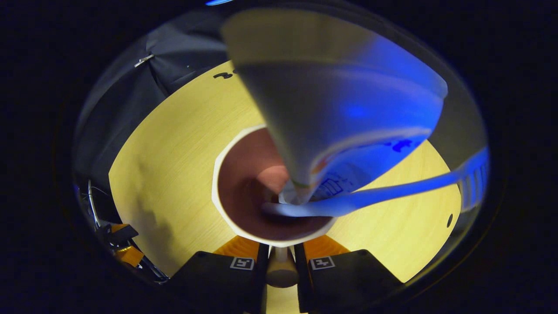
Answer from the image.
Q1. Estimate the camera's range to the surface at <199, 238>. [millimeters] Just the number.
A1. 162

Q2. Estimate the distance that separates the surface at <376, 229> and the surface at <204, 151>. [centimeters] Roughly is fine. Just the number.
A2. 32

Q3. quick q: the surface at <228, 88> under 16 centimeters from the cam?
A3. no

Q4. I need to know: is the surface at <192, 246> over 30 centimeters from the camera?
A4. no

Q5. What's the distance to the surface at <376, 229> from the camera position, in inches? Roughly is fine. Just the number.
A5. 6

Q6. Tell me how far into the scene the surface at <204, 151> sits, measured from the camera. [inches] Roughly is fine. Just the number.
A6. 9

